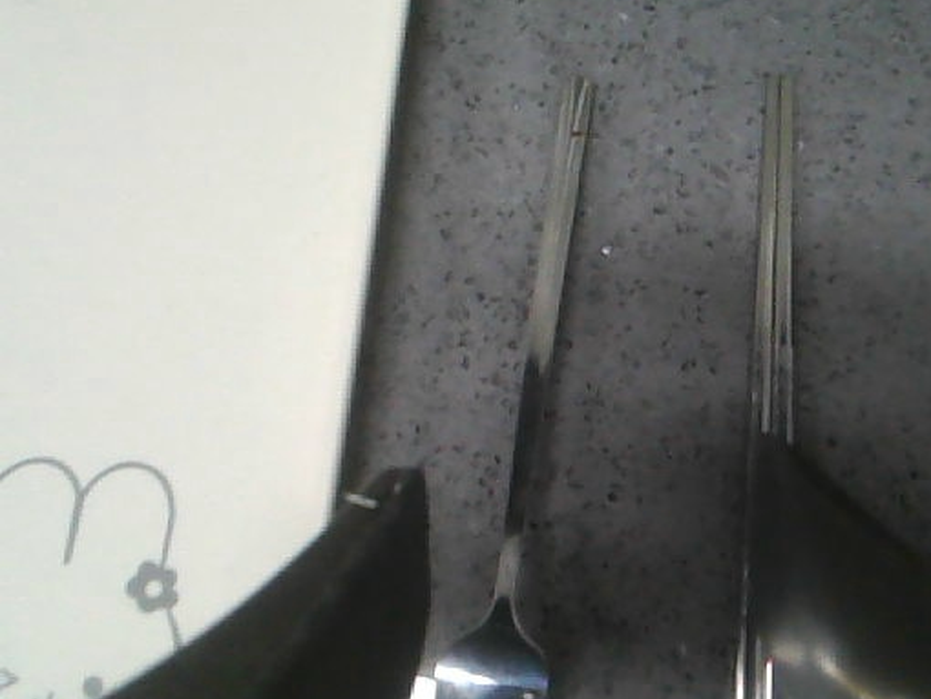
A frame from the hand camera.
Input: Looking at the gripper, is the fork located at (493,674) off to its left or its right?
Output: Horizontally, the fork located at (493,674) is offset from the gripper to the left.
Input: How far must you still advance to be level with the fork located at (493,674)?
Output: The axial distance from the jaws to the fork located at (493,674) is 2.4 in.
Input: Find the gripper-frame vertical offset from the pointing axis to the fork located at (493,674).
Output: In gripper coordinates, the vertical correction needed to align with the fork located at (493,674) is 3.2 in down.
